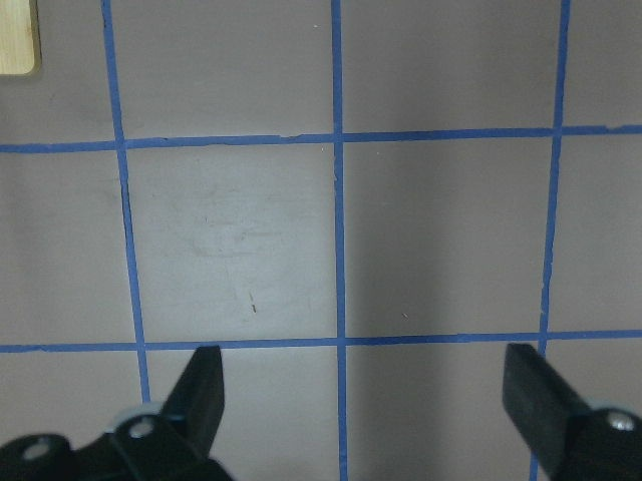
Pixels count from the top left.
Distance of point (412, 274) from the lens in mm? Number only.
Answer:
547
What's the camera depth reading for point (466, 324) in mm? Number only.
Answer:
559
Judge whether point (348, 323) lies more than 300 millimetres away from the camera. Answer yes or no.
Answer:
yes
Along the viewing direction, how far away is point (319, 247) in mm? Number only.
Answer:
540
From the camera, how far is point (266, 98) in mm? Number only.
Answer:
508
